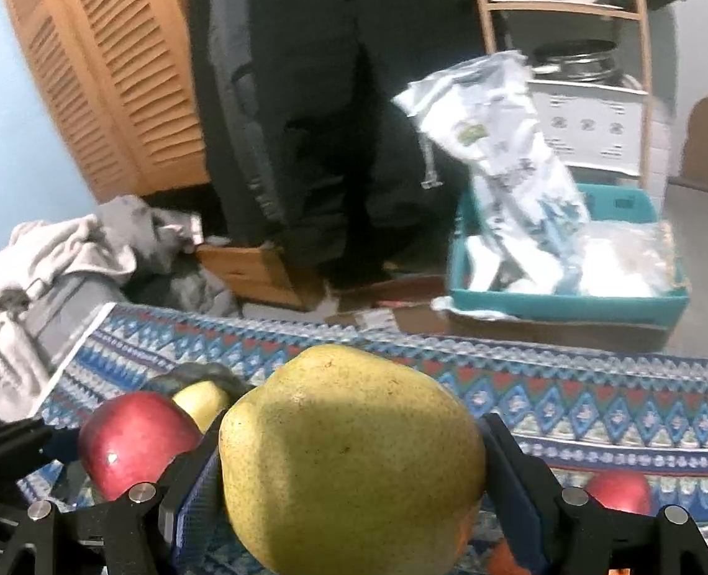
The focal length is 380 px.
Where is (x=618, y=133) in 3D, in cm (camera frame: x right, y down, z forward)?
(45.6, -27.9, 51.2)

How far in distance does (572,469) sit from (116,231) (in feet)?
3.052

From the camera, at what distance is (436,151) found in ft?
1.627

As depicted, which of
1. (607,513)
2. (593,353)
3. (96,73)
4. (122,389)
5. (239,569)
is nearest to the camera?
(607,513)

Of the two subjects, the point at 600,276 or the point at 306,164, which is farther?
the point at 306,164

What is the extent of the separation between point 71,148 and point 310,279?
0.954m

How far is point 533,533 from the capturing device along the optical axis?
0.062 m

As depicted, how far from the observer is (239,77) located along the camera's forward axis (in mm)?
528

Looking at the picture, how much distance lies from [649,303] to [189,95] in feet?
2.886

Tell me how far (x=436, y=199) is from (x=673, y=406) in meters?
0.454

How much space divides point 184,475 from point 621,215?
72.2 cm

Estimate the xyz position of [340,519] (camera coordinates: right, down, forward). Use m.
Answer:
(-0.003, 0.051, 0.074)

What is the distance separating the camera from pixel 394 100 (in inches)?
18.42

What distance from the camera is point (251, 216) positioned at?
0.722 metres

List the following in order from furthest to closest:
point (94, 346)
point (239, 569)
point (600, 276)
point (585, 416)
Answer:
point (94, 346), point (600, 276), point (585, 416), point (239, 569)

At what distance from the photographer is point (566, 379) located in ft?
1.056

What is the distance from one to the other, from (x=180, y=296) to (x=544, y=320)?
0.894 metres

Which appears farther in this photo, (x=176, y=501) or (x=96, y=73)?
(x=96, y=73)

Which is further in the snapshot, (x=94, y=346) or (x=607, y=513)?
(x=94, y=346)

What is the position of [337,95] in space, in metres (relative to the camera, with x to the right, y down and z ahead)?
(-0.024, -0.276, 0.502)

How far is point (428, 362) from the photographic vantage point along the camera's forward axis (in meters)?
0.381

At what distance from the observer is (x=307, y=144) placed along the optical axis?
536mm

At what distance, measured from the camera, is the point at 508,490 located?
0.078 meters
